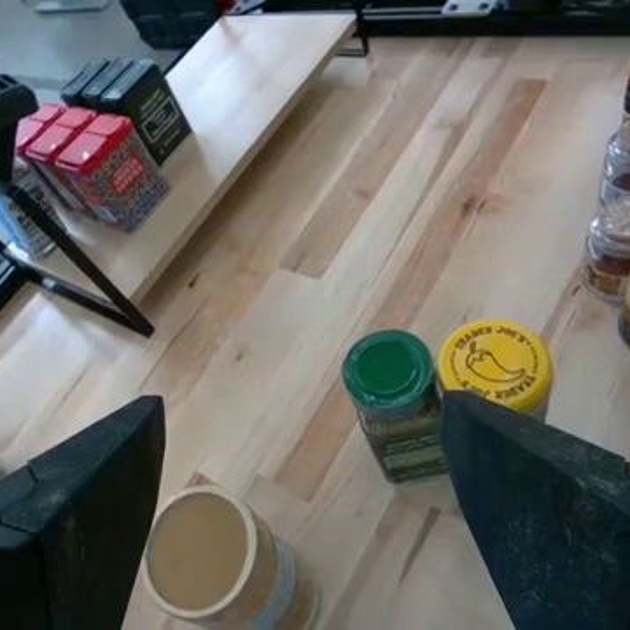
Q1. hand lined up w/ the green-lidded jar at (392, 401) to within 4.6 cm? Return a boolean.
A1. false

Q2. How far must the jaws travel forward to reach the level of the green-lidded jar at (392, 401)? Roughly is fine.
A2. Close to 14 cm.

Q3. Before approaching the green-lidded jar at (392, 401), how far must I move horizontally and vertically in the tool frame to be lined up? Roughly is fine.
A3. The gripper should go 6 cm right and 7 cm down.

